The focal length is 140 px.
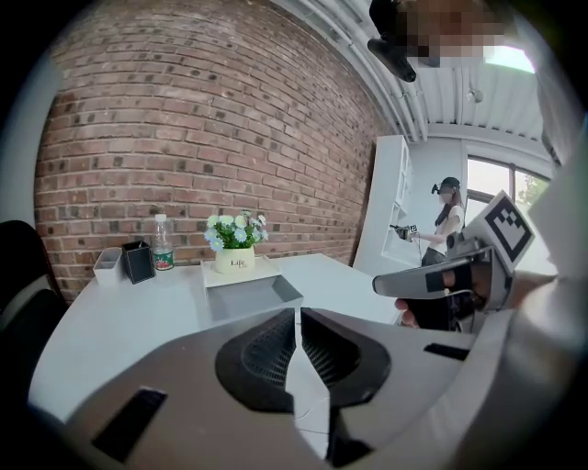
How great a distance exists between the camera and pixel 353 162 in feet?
3.387

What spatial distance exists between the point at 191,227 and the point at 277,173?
47.2 centimetres

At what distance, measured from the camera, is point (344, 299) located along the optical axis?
473mm

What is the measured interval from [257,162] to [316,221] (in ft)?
1.738

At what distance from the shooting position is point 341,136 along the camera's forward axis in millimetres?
870

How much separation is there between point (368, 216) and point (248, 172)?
43.75 inches

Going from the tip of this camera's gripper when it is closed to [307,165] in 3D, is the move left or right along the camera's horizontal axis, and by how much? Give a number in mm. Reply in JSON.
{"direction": "right", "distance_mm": 60}

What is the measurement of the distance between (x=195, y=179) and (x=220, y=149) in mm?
160

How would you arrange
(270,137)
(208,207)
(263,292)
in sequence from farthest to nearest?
(270,137), (208,207), (263,292)

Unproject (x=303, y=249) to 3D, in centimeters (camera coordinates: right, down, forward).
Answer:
(5.3, 8.1, 92.6)

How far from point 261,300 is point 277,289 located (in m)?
0.071

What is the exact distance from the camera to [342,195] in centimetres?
104.2

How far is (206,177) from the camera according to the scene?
476 mm

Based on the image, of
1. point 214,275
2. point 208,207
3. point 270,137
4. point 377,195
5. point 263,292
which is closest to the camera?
point 214,275

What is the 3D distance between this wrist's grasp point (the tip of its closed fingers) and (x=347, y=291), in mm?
496

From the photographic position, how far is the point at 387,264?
1.115 meters

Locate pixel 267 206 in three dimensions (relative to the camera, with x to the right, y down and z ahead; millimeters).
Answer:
(-141, -157, 684)

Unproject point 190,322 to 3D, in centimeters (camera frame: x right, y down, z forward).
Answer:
(-25.3, 20.6, 25.5)

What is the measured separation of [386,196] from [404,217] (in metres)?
1.035

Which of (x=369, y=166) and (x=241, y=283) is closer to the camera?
(x=241, y=283)

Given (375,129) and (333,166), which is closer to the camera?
(333,166)

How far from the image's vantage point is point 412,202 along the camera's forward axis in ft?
5.422

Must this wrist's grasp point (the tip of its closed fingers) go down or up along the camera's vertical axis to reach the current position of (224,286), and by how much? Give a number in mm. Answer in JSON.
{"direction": "down", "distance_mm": 88}

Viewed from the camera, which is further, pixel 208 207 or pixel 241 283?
pixel 208 207

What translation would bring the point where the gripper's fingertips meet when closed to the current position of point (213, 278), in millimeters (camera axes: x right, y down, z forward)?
(-233, 61, 231)

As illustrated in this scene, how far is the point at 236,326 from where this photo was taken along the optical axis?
0.075 meters

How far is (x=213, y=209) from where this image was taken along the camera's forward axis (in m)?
0.529
